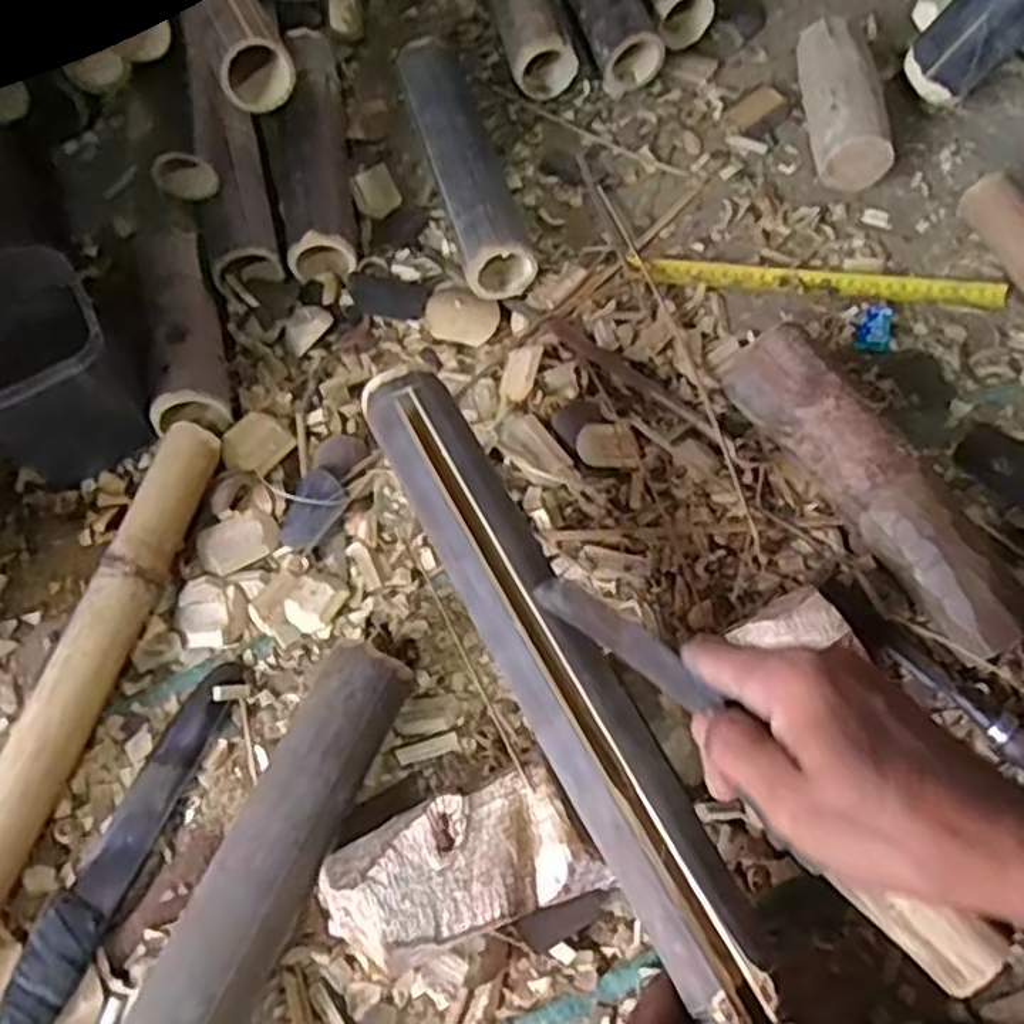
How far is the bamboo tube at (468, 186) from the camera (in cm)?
72.7
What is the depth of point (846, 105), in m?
0.704
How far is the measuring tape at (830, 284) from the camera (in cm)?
69.2
